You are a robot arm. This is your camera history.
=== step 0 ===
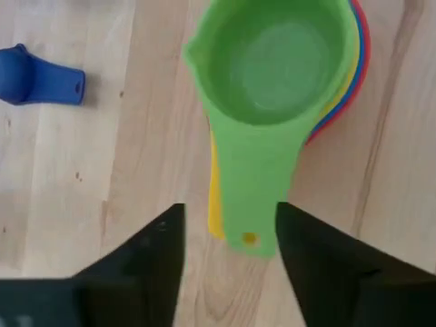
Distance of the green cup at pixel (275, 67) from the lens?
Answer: roughly 0.151 meters
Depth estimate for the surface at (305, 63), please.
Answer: roughly 0.146 meters
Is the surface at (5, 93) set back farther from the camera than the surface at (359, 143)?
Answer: yes
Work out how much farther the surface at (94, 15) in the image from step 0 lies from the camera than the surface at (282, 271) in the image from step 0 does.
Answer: roughly 0.042 meters
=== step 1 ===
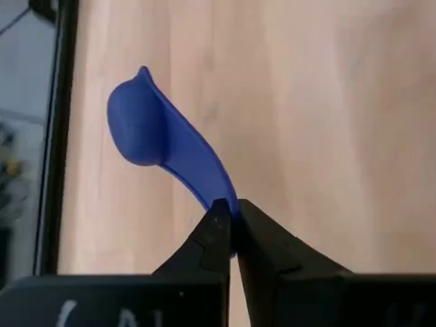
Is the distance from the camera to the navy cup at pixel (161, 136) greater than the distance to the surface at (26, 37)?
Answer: no
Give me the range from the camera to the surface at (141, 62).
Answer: roughly 0.294 meters
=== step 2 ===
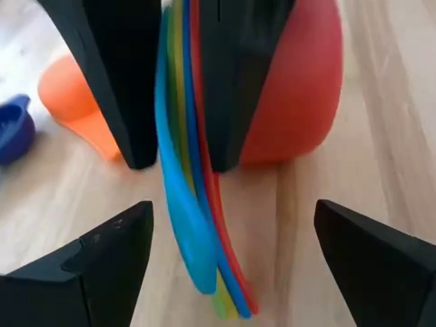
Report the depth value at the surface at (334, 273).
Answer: roughly 0.095 meters
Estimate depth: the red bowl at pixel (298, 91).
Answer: roughly 0.105 meters
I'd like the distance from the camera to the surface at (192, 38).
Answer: roughly 0.090 meters
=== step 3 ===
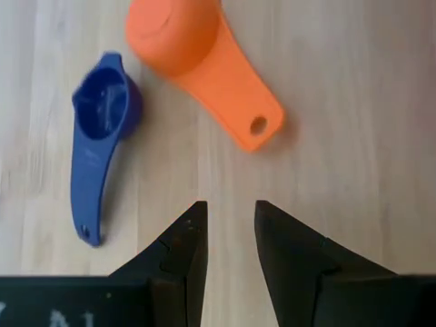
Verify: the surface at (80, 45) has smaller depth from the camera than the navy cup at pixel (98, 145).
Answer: no
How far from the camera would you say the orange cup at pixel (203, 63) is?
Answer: roughly 0.179 meters
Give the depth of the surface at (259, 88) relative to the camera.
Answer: roughly 0.158 meters
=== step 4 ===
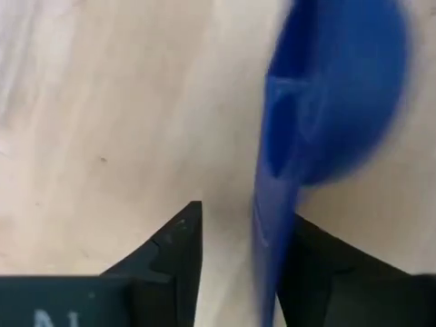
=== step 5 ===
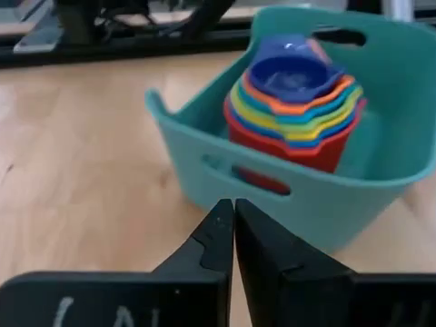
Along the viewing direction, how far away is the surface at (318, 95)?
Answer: roughly 0.175 meters
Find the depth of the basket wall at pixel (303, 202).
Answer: roughly 0.138 meters
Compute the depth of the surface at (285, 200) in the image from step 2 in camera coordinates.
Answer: roughly 0.150 meters
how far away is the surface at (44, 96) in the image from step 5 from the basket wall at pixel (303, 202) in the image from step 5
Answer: roughly 0.316 meters
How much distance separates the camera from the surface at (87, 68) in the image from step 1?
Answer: roughly 0.345 meters
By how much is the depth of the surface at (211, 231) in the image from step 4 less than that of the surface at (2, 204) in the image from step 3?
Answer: 0.168 meters
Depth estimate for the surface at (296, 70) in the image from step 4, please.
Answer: roughly 0.096 meters
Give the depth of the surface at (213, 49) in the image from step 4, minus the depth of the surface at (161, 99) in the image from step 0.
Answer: -0.122 meters
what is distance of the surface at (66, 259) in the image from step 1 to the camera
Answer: roughly 0.294 meters
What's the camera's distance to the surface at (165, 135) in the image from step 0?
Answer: roughly 0.227 meters
